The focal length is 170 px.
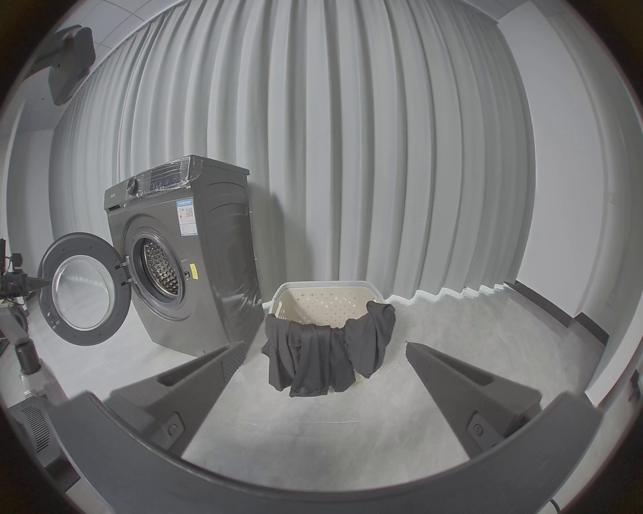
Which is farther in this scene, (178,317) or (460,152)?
(460,152)

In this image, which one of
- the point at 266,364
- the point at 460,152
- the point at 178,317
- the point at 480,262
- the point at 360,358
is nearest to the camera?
the point at 360,358

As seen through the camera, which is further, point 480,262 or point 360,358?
point 480,262

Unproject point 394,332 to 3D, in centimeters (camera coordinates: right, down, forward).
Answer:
(40.3, 42.1, 87.4)

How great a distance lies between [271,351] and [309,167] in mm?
926

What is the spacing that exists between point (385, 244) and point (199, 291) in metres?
0.977

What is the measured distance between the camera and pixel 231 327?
0.625m

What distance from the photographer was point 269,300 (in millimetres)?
1147

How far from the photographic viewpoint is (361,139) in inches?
31.81

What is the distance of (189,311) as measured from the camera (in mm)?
560

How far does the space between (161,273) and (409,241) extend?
4.654 ft

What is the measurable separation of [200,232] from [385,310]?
60.3cm

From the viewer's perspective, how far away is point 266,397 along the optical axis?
21.24 inches

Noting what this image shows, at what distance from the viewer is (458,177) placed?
0.855 m

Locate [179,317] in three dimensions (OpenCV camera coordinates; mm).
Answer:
(-596, 252, 576)

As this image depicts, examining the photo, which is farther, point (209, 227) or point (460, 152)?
point (460, 152)

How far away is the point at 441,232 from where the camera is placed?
1.020m

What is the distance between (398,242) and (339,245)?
0.372 meters

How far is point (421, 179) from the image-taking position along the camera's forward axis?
0.891 metres

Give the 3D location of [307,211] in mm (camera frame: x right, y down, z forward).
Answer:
(-87, -273, 1027)

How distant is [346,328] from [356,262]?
61.4 centimetres

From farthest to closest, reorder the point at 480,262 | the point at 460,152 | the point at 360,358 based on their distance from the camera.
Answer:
the point at 480,262
the point at 460,152
the point at 360,358

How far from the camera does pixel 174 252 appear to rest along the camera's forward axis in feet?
1.598
